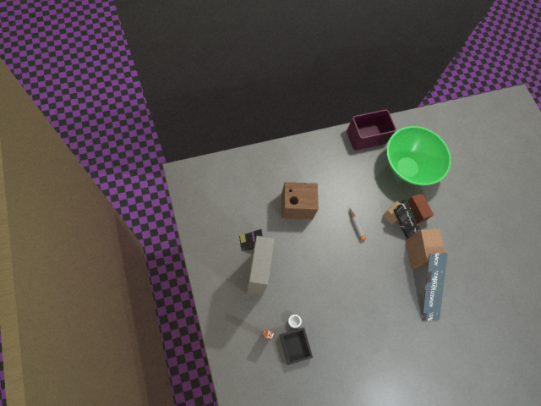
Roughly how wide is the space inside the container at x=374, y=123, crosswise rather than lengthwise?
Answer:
~6.6 centimetres
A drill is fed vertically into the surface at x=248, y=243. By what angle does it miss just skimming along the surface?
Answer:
~57 degrees
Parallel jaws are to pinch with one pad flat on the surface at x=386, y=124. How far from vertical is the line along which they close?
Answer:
~90 degrees
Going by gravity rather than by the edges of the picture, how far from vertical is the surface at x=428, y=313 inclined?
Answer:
~52 degrees
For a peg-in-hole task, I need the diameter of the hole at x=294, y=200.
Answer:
~2.3 centimetres
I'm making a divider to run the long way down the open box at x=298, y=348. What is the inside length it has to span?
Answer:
~6.0 centimetres
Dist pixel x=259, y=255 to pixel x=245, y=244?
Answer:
~16.8 centimetres
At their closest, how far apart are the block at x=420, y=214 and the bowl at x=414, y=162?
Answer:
~2.1 centimetres
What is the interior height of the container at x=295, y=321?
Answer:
~1.4 centimetres
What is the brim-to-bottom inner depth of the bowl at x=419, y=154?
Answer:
~7.7 centimetres
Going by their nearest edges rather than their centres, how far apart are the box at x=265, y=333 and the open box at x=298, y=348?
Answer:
~1.9 centimetres
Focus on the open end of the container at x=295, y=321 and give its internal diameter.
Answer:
~2.4 centimetres
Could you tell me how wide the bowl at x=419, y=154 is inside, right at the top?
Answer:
~16.7 centimetres
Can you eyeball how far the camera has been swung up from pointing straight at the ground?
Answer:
~21 degrees
